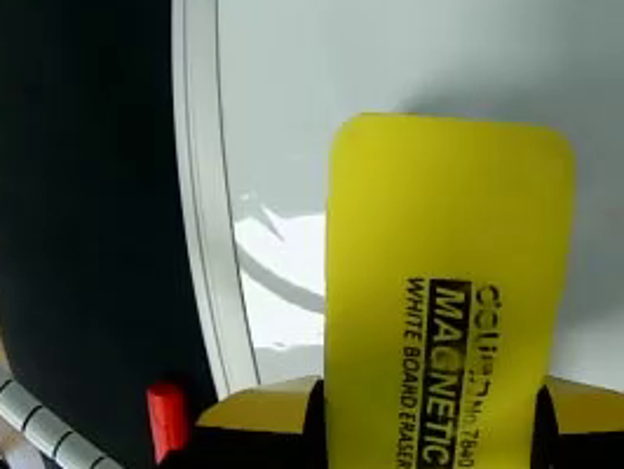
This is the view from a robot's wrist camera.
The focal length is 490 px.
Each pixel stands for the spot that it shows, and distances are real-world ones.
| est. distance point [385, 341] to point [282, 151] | 81mm. |
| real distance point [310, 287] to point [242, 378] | 44mm. |
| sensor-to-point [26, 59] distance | 185mm. |
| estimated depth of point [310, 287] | 157mm. |
